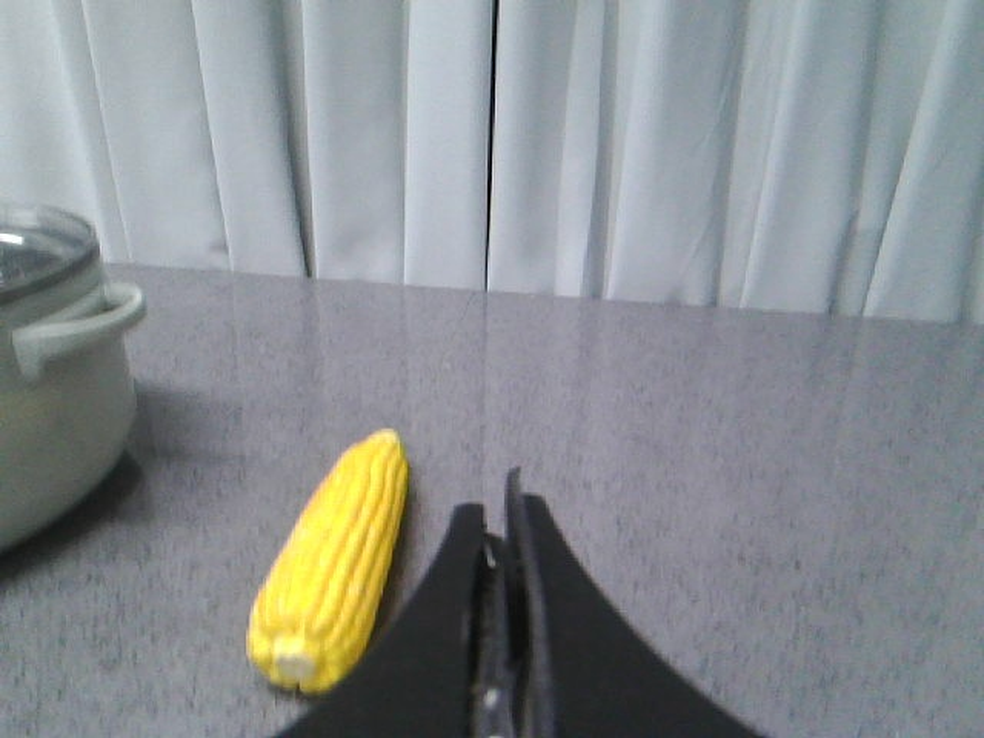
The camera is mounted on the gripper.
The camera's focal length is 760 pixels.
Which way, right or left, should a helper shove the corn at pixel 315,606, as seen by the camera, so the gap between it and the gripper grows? left
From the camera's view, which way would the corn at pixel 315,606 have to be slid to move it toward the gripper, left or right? right
